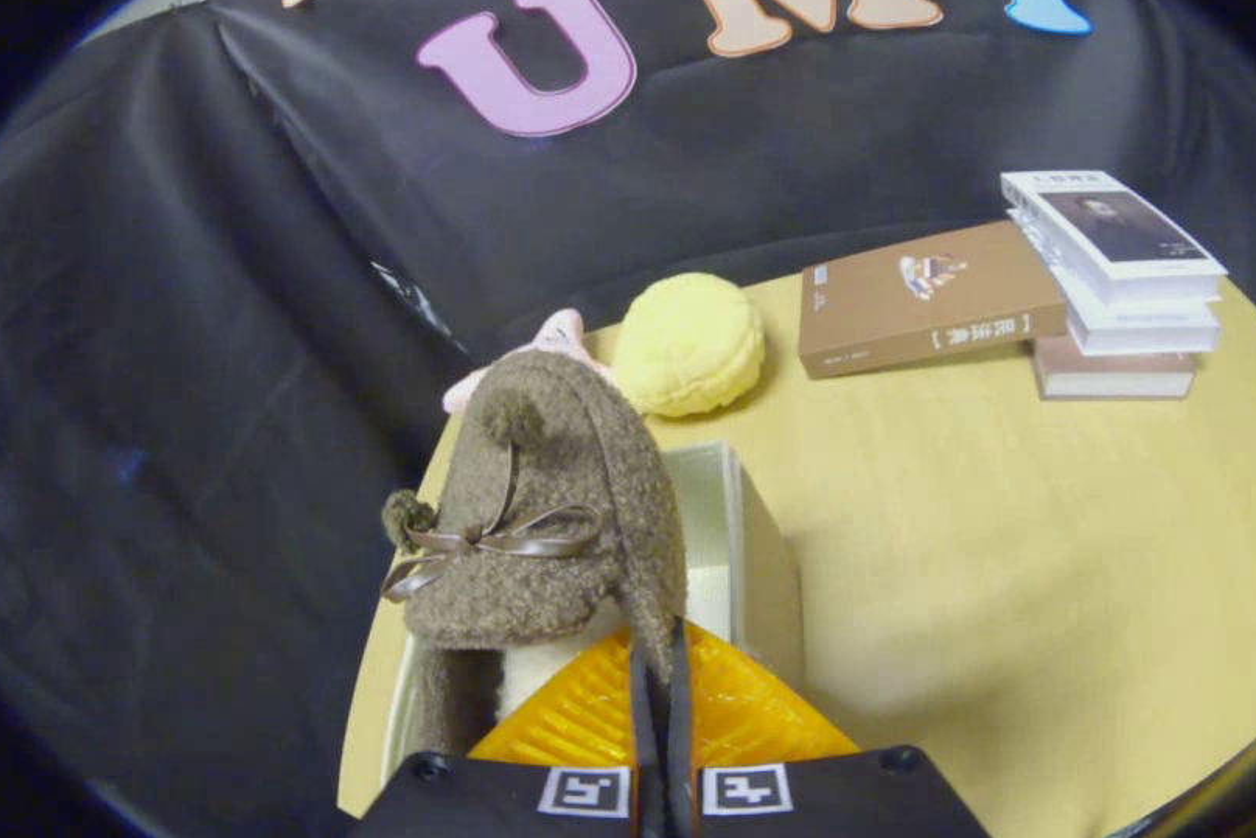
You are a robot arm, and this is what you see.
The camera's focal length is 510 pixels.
Prompt: How far off is the brown fuzzy shoe at (533, 552) from the brown book at (955, 293)?
Response: 45.4 cm

Prompt: Determine the physical width of the yellow cushion at (692, 331).
Response: 13.8 cm

Prompt: Of the brown fuzzy shoe at (533, 552) and the storage box at (740, 607), which has the smaller depth?
Response: The brown fuzzy shoe

Prompt: What's the distance to the yellow cushion at (692, 331) from the camera position?
Response: 45.7 cm

Prompt: How far is the brown book at (955, 293) from where the picture was taken?
Response: 40.8 cm

